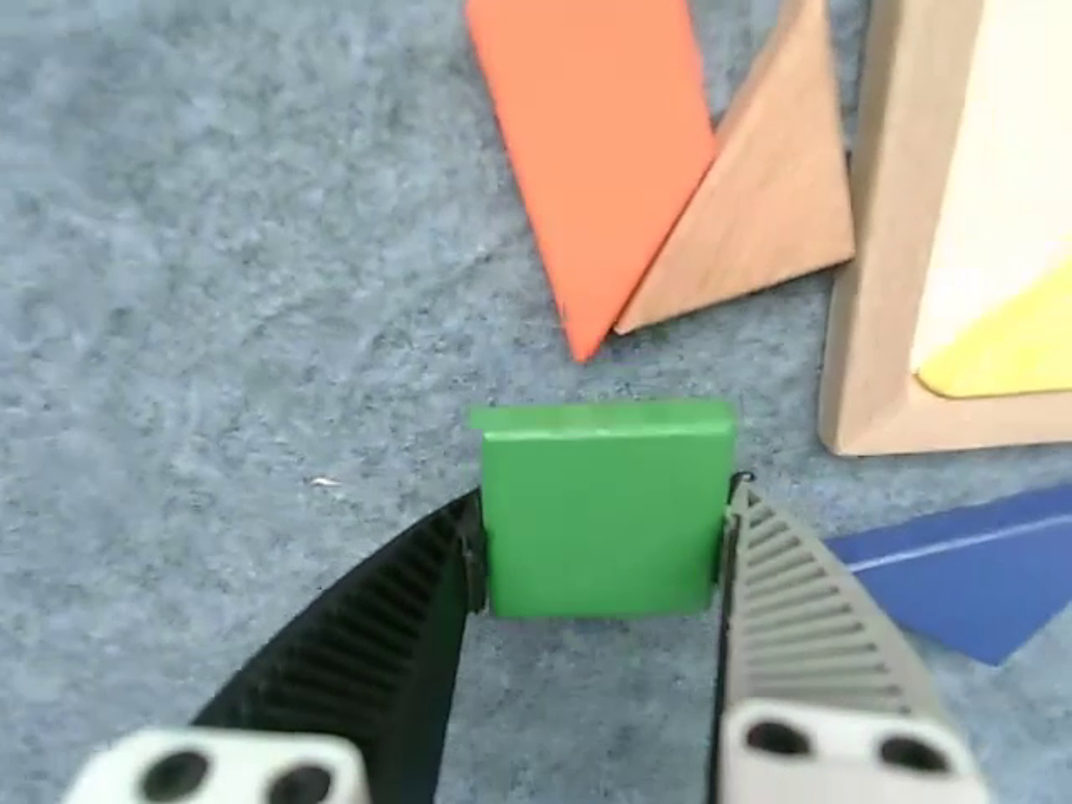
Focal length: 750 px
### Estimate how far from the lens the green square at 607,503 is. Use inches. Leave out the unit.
4.6

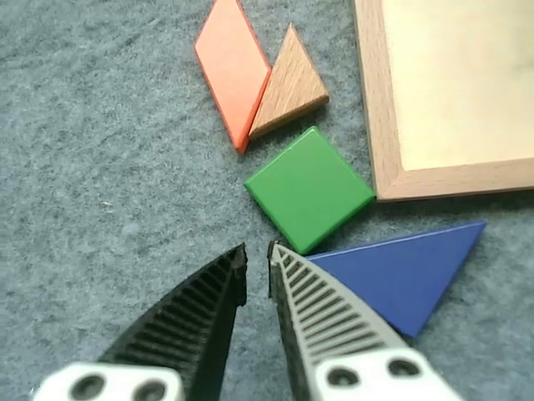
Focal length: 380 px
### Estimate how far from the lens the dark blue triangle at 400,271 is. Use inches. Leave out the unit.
5.1

